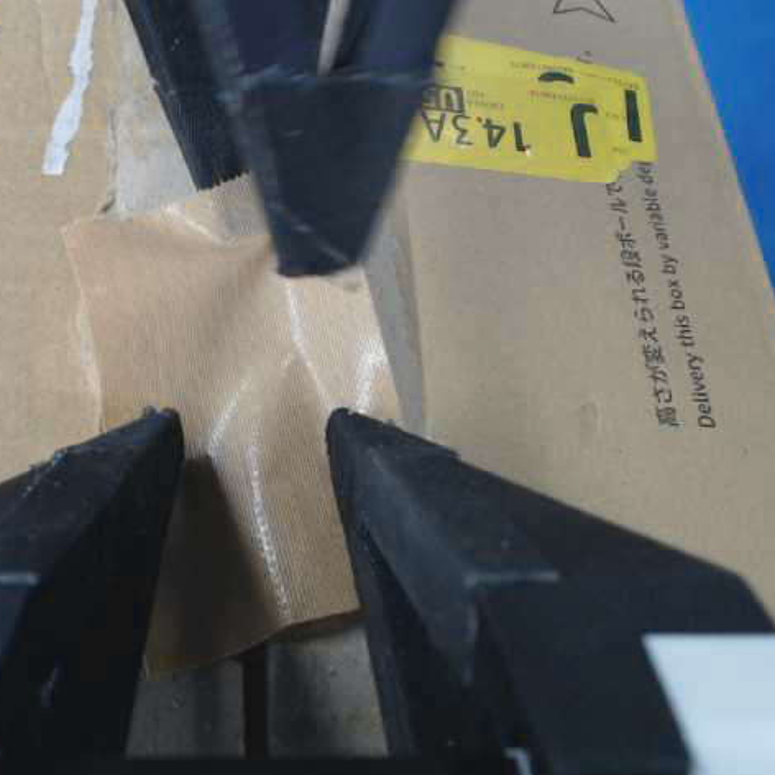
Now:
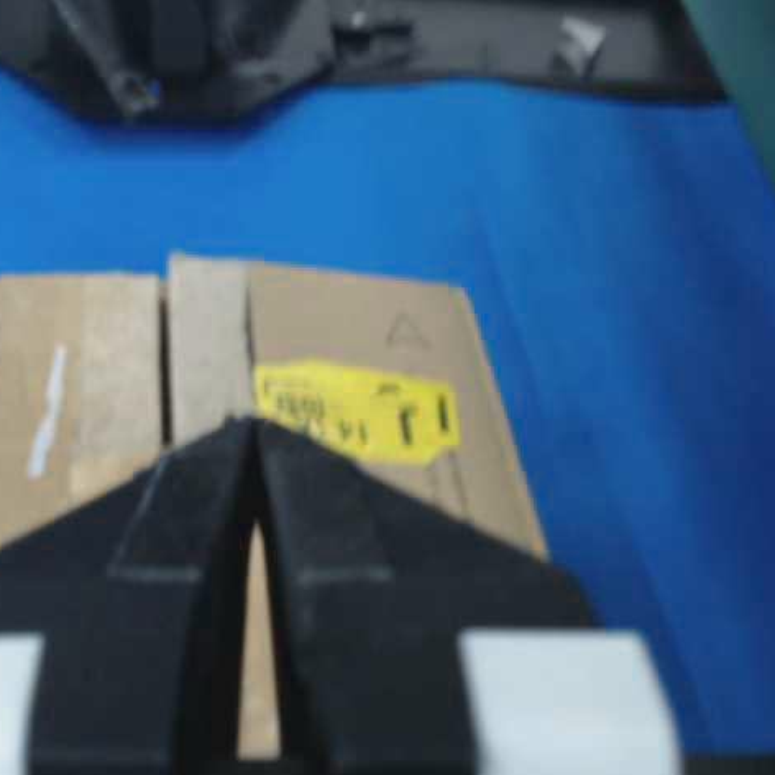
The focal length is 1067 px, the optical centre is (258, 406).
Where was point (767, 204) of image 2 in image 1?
out of view
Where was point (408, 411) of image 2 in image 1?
[583, 112]
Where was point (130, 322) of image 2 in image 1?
out of view
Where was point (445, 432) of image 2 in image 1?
[636, 142]
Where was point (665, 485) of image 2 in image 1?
out of view
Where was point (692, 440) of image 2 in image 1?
out of view
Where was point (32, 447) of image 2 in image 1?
[49, 133]
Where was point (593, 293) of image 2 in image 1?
out of view
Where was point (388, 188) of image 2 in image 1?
out of view
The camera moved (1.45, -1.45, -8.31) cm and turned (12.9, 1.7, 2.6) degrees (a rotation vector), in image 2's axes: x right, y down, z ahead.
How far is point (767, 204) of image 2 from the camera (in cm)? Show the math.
Match in image 1: out of view, so can't triangulate
Estimated depth: about 58.1 cm
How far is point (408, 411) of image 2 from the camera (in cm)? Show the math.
Match in image 1: (583, 112)
Lens distortion: small
Without the rotation = (583, 112) rotated by (-12.9, -1.7, -2.6) degrees = (530, 348)
Parallax in x = 530 - 408 = 122 px
Pixels from centre = 530 - 258 = 272 px
Depth = (focal length * move right - pixels from centre * move ahead) / parallax = (1067 * 1.45 - 272 * (-8.31)) / 122 = (1547.15 - (-2260.32)) / 122 = 3807.47 / 122 = 31.2 cm
